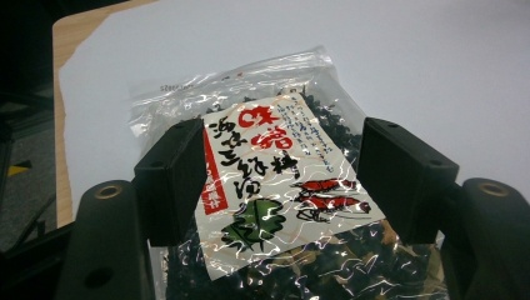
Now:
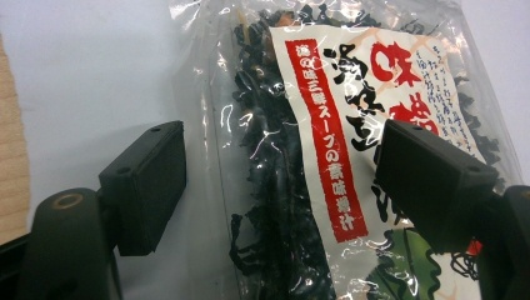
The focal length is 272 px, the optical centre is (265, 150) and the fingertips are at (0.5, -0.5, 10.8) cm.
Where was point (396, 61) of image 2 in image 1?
[258, 114]
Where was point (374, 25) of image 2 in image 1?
[243, 102]
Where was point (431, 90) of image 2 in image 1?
[289, 121]
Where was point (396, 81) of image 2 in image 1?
[257, 124]
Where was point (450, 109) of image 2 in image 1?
[308, 127]
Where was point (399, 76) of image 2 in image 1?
[260, 121]
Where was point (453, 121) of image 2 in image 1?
[309, 133]
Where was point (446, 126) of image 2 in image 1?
[302, 137]
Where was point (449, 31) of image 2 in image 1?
[312, 85]
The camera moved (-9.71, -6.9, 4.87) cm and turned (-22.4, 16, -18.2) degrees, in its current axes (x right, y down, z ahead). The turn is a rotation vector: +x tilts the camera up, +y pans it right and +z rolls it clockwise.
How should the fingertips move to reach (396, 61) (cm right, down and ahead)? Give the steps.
Same point in image 1: (258, 114)
Lens distortion: small
Corrected for the turn = (258, 114) rotated by (22.4, -16, 18.2) degrees = (206, -24)
Shift in x = 206 - 396 = -190 px
Pixels from centre = 206 - 265 = -59 px
Depth = (focal length × move right - pixels from centre × move ahead) / shift = (272 × (-9.71) - (-59) × 4.87) / (-190) = (-2641.12 - (-287.33)) / (-190) = -2353.79 / (-190) = 12.4 cm
Right of the camera = (x - centre x) × depth / focal length = (396 - 265) × 12.4 / 272 = 6.0 cm
Down from the camera = (y - centre y) × depth / focal length = (61 - 150) × 12.4 / 272 = -4.1 cm
From the fingertips = (right, down, depth) - fingertips = (6.0, -4.1, 12.4) - (0.5, -0.5, 10.8) = (5.5, -3.6, 1.6) cm
Between the fingers? no
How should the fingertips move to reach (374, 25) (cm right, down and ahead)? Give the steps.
Same point in image 1: (243, 102)
Lens distortion: small
Corrected for the turn = (243, 102) rotated by (22.4, -16, 18.2) degrees = (192, -49)
Shift in x = 192 - 374 = -182 px
Pixels from centre = 192 - 265 = -73 px
Depth = (focal length × move right - pixels from centre × move ahead) / shift = (272 × (-9.71) - (-73) × 4.87) / (-182) = (-2641.12 - (-355.51)) / (-182) = -2285.61 / (-182) = 12.6 cm
Right of the camera = (x - centre x) × depth / focal length = (374 - 265) × 12.6 / 272 = 5.0 cm
Down from the camera = (y - centre y) × depth / focal length = (25 - 150) × 12.6 / 272 = -5.8 cm
From the fingertips = (right, down, depth) - fingertips = (5.0, -5.8, 12.6) - (0.5, -0.5, 10.8) = (4.5, -5.3, 1.8) cm
Between the fingers? no
